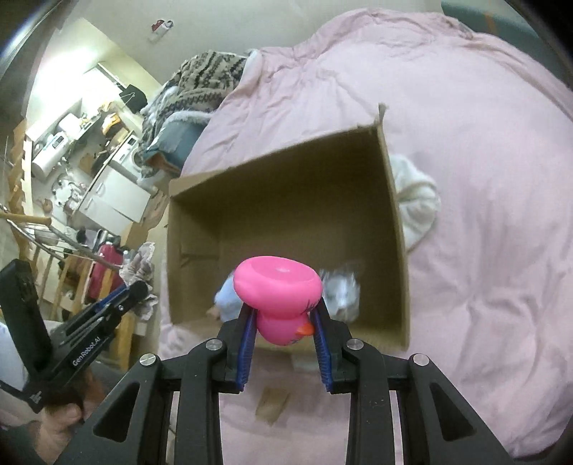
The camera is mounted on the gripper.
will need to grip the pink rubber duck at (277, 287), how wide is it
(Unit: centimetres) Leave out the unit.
3.4
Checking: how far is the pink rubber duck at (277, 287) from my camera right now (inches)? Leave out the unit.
3.9
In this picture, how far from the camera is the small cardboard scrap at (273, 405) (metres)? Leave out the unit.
0.217
